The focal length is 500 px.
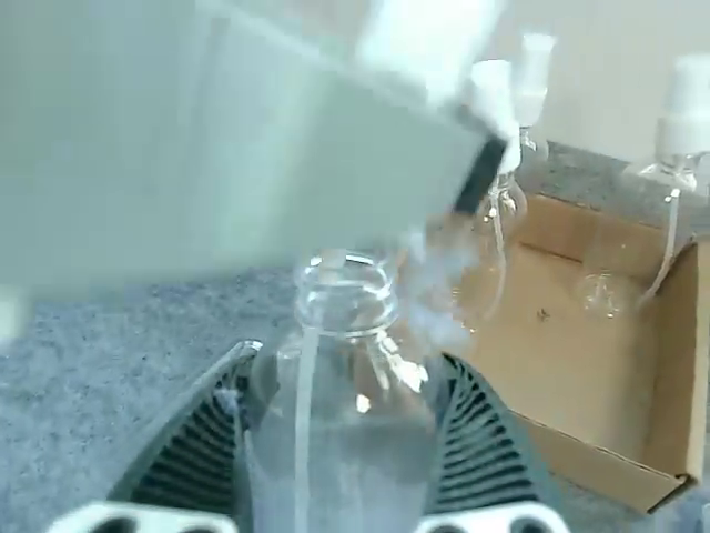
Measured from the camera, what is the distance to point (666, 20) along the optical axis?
0.350 m

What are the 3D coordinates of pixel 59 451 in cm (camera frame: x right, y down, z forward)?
(-14.6, 8.7, 23.7)

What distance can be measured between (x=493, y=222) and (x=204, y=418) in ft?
0.565

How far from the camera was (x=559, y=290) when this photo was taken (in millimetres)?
309

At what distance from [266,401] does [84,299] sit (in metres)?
0.255

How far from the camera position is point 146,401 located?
0.840 feet

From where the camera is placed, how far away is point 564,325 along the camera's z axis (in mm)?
290

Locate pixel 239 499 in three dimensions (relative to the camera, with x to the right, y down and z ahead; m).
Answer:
(-0.020, 0.037, 0.080)

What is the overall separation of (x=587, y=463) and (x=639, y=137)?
29.6 cm

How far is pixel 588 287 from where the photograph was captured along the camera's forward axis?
0.311m

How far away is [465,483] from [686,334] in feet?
0.717

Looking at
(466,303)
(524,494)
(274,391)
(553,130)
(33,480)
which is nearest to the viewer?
(524,494)

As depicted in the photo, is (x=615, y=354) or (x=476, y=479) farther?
(x=615, y=354)

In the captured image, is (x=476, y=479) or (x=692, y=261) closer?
(x=476, y=479)

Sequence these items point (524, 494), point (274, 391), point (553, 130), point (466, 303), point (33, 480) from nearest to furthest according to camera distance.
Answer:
point (524, 494) → point (274, 391) → point (33, 480) → point (466, 303) → point (553, 130)

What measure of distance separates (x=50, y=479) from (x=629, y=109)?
44.6 centimetres

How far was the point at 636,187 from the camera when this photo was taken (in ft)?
0.823

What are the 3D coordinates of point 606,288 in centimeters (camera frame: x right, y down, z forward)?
(14.7, 1.3, 31.0)

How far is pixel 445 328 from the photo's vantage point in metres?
0.288

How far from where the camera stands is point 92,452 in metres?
0.237

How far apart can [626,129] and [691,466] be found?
0.971ft

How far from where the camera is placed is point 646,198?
248 millimetres

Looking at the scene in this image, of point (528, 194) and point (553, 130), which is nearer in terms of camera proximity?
point (528, 194)
